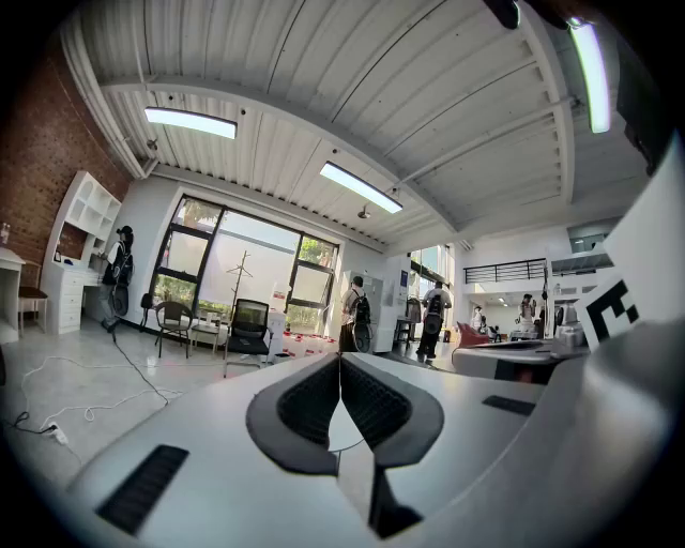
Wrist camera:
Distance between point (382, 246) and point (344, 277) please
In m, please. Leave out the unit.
1.52
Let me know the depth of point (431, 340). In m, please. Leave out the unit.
3.12
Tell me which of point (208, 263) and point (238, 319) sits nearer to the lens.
point (238, 319)
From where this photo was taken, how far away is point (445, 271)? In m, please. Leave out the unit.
5.64
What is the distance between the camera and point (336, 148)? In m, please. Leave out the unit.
1.59
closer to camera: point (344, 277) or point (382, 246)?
point (344, 277)
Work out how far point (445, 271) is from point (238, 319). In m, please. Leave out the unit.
6.77
